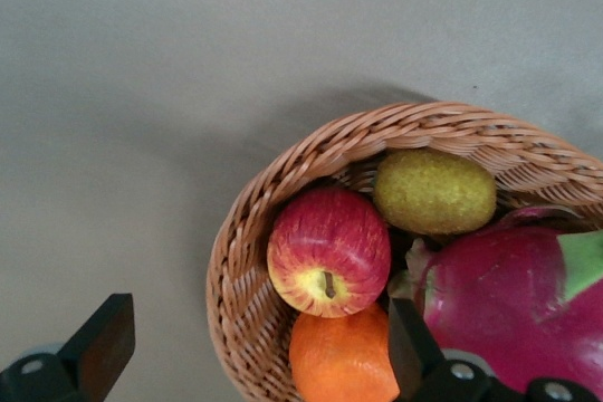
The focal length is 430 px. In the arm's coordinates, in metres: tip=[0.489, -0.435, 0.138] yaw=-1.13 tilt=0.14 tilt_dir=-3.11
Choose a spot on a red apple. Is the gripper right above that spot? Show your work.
Red apple: pixel (328, 242)
Going straight down, the gripper lands at: (277, 248)
Error right in the image: about 0.027 m
Error up in the image: about 0.007 m
Image right, in the arm's axes = (cos(yaw), sin(yaw)) = (cos(-1.13), sin(-1.13)) = (0.427, -0.904)
Image up, in the arm's axes = (-sin(yaw), cos(yaw)) = (0.904, 0.427)
Move = error right * image right + error up * image up = 0.027 * (0.427, -0.904) + 0.007 * (0.904, 0.427) = (0.018, -0.021) m
Goal = tip + move = (0.489, -0.435) + (0.018, -0.021) = (0.507, -0.456) m
Length of the move = sqrt(0.018^2 + (-0.021)^2) = 0.028 m
Lined up (within 0.02 m)? 0.028 >= 0.02, so no
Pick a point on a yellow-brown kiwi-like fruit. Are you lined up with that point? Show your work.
Yellow-brown kiwi-like fruit: pixel (428, 192)
Going straight down, the gripper lands at: (277, 248)
Error right in the image: about 0.080 m
Error up in the image: about 0.029 m
Image right, in the arm's axes = (cos(yaw), sin(yaw)) = (cos(-1.13), sin(-1.13)) = (0.427, -0.904)
Image up, in the arm's axes = (-sin(yaw), cos(yaw)) = (0.904, 0.427)
Move = error right * image right + error up * image up = 0.080 * (0.427, -0.904) + 0.029 * (0.904, 0.427) = (0.060, -0.060) m
Goal = tip + move = (0.489, -0.435) + (0.060, -0.060) = (0.549, -0.495) m
Length of the move = sqrt(0.060^2 + (-0.060)^2) = 0.085 m
Lined up (within 0.02 m)? 0.085 >= 0.02, so no
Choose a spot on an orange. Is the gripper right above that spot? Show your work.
Orange: pixel (344, 377)
Going straight down, the gripper lands at: (277, 248)
Error right in the image: about 0.036 m
Error up in the image: about -0.078 m
Image right, in the arm's axes = (cos(yaw), sin(yaw)) = (cos(-1.13), sin(-1.13)) = (0.427, -0.904)
Image up, in the arm's axes = (-sin(yaw), cos(yaw)) = (0.904, 0.427)
Move = error right * image right + error up * image up = 0.036 * (0.427, -0.904) + (-0.078) * (0.904, 0.427) = (-0.055, -0.066) m
Goal = tip + move = (0.489, -0.435) + (-0.055, -0.066) = (0.434, -0.501) m
Length of the move = sqrt((-0.055)^2 + (-0.066)^2) = 0.086 m
Lined up (within 0.02 m)? 0.086 >= 0.02, so no
